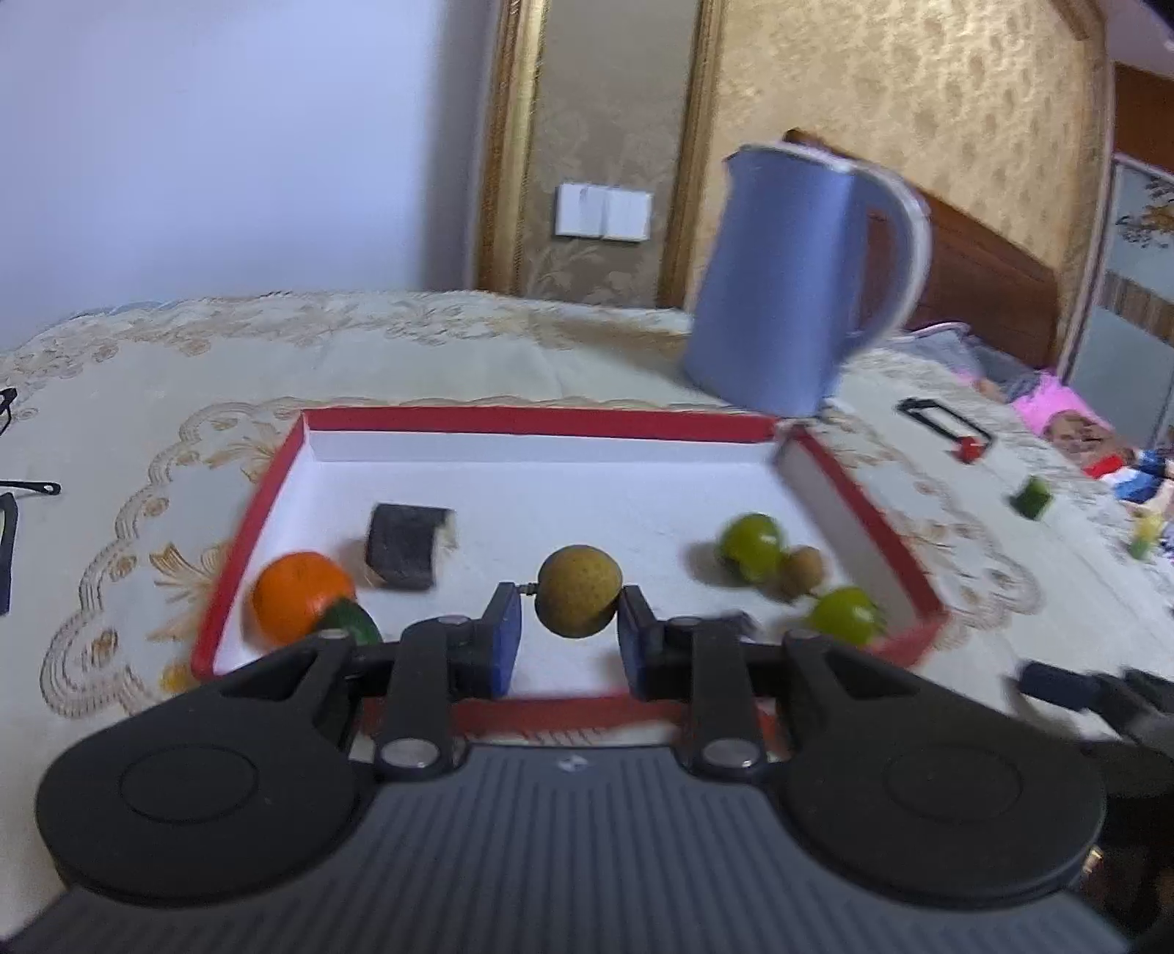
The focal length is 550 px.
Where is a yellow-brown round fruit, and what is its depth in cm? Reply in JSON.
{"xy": [579, 594], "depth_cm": 13.9}
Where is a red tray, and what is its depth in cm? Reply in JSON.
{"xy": [513, 423], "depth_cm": 31.9}
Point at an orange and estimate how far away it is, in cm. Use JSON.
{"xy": [302, 605], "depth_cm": 17.7}
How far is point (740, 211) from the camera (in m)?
0.409
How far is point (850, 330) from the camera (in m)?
0.425
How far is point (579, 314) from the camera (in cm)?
63.0
